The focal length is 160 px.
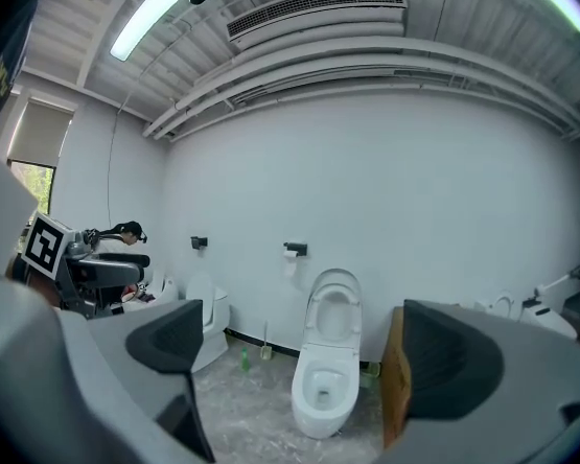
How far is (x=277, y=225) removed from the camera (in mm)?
1308

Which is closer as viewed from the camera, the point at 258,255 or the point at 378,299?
the point at 378,299

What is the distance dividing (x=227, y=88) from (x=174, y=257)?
2095 mm

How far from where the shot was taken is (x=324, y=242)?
1.172m

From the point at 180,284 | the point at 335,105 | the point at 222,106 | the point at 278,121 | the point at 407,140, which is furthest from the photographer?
the point at 180,284

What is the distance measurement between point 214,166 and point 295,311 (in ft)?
5.509

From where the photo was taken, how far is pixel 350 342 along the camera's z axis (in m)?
0.855

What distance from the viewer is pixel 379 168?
1.008m

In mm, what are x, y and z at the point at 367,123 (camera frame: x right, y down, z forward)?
(617, -870, 1020)

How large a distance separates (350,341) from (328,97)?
193.6 centimetres

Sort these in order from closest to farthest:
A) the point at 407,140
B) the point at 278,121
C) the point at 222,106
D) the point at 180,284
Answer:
the point at 407,140 → the point at 278,121 → the point at 222,106 → the point at 180,284

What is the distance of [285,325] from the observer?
4.238 feet

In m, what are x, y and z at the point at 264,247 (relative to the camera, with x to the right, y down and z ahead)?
(-0.218, 0.132, 1.353)

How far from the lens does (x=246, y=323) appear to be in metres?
1.444

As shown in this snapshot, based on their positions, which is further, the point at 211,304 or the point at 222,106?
the point at 222,106

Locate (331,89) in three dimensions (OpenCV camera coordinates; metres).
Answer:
(0.340, -1.196, 1.004)

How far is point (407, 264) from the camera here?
3.118ft

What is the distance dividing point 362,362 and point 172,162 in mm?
3261

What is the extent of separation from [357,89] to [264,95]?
36.31 inches

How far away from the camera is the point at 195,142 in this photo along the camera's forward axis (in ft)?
5.621

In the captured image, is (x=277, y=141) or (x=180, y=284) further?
(x=180, y=284)

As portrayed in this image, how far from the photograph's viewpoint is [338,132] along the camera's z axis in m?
1.109

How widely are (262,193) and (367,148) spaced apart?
0.942m
